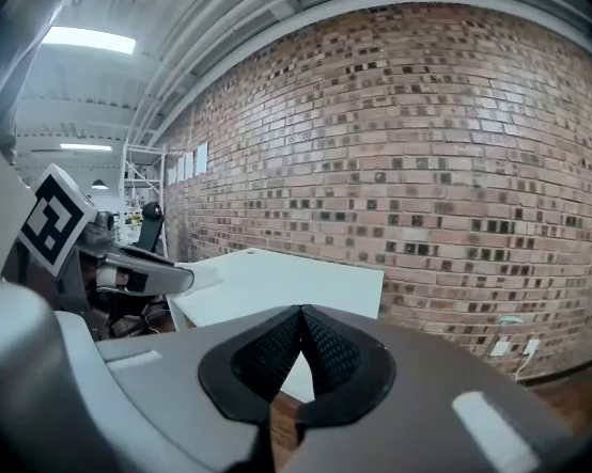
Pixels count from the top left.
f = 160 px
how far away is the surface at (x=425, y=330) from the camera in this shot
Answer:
0.577 meters.
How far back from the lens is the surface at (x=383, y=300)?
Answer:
The depth is 0.677 meters.
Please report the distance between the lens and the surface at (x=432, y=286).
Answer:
0.555 meters.
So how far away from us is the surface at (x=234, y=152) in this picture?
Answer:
That's 1.063 meters.
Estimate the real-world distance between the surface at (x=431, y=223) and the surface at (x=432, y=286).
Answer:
roughly 0.274 meters
